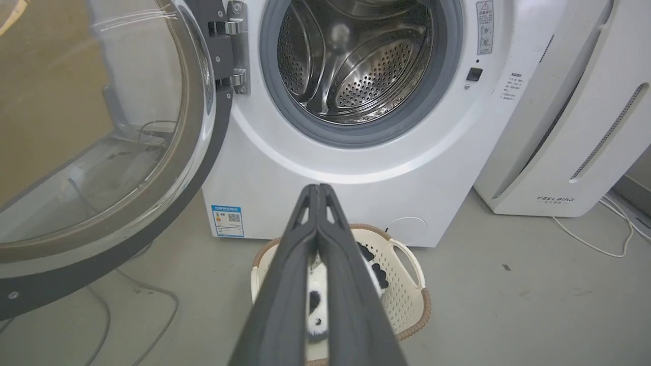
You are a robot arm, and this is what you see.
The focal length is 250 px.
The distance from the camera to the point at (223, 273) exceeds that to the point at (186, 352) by 141 millimetres.
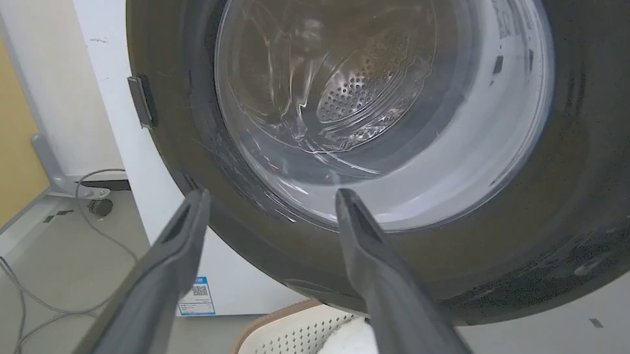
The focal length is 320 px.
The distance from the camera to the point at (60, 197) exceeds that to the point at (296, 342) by 467 millimetres.
